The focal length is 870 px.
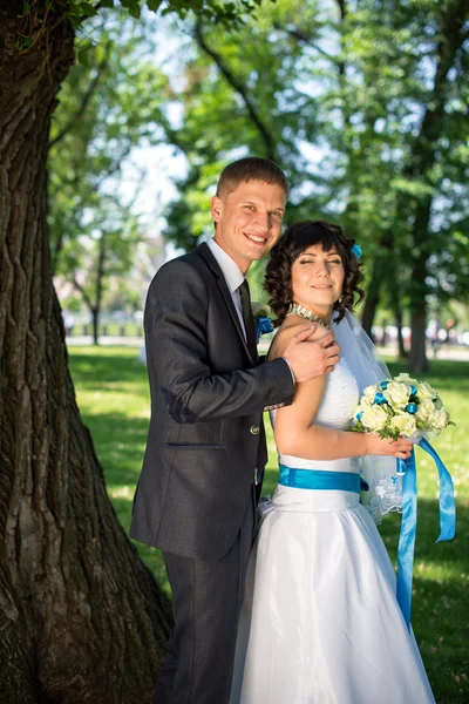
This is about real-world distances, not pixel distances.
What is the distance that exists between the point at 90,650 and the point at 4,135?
2355mm

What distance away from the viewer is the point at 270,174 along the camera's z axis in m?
3.48

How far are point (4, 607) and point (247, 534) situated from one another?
108 cm

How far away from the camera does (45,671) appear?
3789 millimetres

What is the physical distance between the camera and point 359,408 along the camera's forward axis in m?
3.49

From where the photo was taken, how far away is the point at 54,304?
432 centimetres

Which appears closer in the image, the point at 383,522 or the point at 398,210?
the point at 383,522

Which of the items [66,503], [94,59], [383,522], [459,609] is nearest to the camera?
[66,503]

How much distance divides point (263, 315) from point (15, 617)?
5.41 feet

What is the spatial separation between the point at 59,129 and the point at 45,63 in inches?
897

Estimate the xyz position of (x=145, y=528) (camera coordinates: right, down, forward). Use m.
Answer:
(-0.34, 0.68, 3.36)

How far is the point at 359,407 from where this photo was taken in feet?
11.5

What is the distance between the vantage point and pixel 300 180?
2644 centimetres

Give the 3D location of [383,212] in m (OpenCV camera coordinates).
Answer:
(4.38, -4.07, 25.52)

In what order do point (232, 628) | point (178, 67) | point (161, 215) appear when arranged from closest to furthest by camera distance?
point (232, 628) → point (178, 67) → point (161, 215)

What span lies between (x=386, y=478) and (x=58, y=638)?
1647mm

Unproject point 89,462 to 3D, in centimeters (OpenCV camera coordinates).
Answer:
(-71, 54, 428)

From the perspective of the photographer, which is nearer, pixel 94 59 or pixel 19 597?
pixel 19 597

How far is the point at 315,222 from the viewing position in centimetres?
373

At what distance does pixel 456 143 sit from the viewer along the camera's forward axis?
85.3 ft

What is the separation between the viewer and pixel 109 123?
34.1 metres

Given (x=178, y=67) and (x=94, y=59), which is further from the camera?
(x=178, y=67)

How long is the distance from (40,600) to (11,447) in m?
0.68
